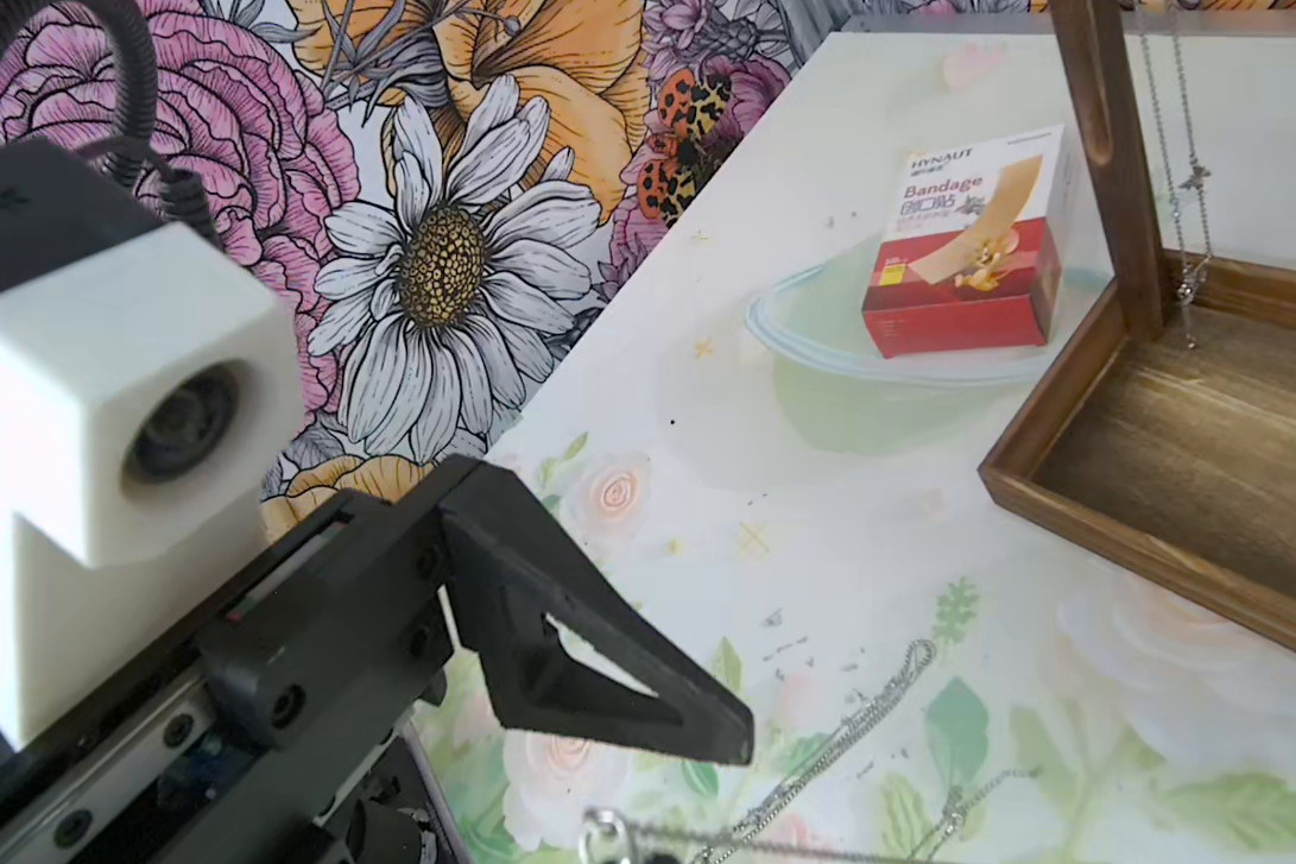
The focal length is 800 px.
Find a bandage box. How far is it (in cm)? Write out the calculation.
Location: (968, 250)
Edge pixels: (952, 350), (984, 142)
Span in pixels = √((984 − 952)² + (350 − 142)²) = 210 px
True span ≈ 13.6 cm
Distance from the camera = focal length × true span / span in pixels = 800 × 13.6 / 210 = 51.8 cm
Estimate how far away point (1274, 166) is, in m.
0.45
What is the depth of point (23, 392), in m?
0.09
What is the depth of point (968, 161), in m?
0.53
